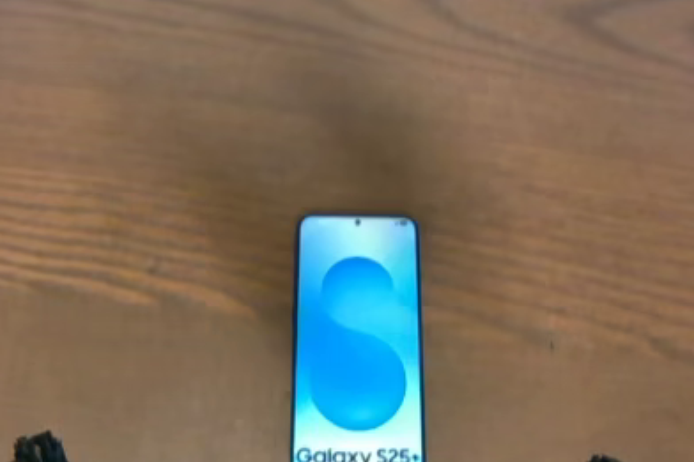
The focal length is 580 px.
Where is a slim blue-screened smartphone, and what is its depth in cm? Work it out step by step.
Location: (356, 408)
Endpoints: (296, 347), (420, 347)
Size in the image = 420 - 296 = 124 px
Real size ≈ 7.2 cm
Distance = focal length × real size / size in the image = 580 × 7.2 / 124 = 33.7 cm
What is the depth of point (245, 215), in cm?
36.6
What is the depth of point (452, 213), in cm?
37.1
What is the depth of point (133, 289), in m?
0.35
